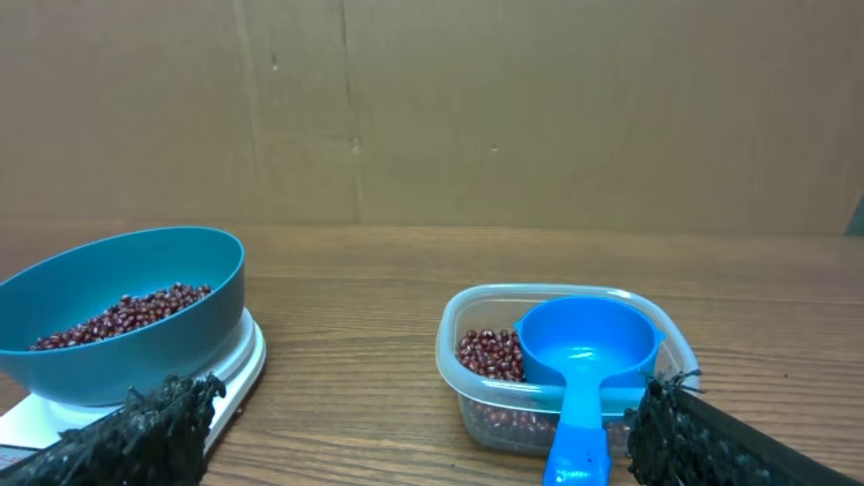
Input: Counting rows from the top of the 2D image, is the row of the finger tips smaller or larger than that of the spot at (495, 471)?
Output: Smaller.
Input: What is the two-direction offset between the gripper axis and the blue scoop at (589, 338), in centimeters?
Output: 11.9 cm to the right, 13.0 cm down.
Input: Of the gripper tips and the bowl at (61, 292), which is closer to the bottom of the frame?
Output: The gripper tips.
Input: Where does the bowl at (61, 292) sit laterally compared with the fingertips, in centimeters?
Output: 29.3 cm to the left.
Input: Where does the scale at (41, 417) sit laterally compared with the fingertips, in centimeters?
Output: 26.8 cm to the left.
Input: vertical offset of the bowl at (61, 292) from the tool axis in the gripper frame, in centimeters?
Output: 10.9 cm down.
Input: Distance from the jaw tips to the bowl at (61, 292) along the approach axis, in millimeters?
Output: 222 mm.
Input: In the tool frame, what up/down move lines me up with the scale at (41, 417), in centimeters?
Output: 16.5 cm down.
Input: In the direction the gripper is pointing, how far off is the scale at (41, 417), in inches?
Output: 5.8 in.
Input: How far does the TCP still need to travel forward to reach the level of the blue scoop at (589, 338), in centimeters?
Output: 19.5 cm.
